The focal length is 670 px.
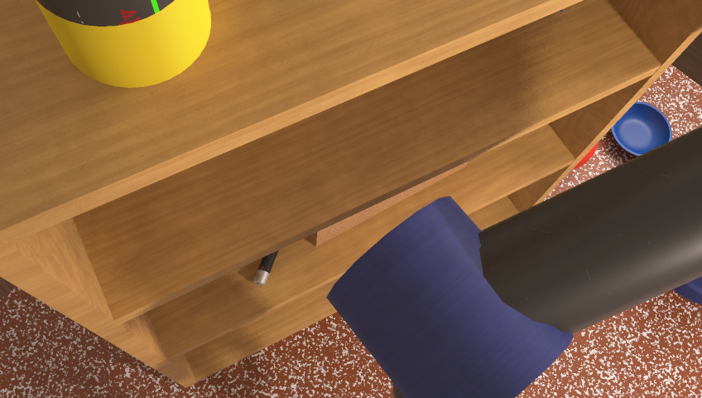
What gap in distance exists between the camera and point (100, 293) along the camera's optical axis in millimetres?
386

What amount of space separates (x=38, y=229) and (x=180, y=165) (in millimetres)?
57

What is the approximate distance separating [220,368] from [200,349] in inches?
1.14

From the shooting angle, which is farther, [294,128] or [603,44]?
[603,44]

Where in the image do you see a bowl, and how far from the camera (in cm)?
[641, 128], 84.5 cm

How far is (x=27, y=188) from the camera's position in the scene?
0.24 m

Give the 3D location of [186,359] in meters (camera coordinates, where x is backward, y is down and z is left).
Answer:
(-0.692, 0.166, 0.170)

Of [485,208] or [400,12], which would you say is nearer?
[400,12]

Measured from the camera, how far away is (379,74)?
274 mm

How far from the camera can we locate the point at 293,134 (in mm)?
439

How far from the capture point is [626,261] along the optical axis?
1.099 ft

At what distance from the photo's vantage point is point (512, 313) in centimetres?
34.0

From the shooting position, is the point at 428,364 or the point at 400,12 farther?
the point at 428,364

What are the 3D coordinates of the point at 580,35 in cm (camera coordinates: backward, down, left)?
(-48.3, -11.8, -16.6)

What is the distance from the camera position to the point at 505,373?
0.33 m

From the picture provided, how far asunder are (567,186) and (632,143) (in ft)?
0.35

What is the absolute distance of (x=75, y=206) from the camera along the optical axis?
249 mm

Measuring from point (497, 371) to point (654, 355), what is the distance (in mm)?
505
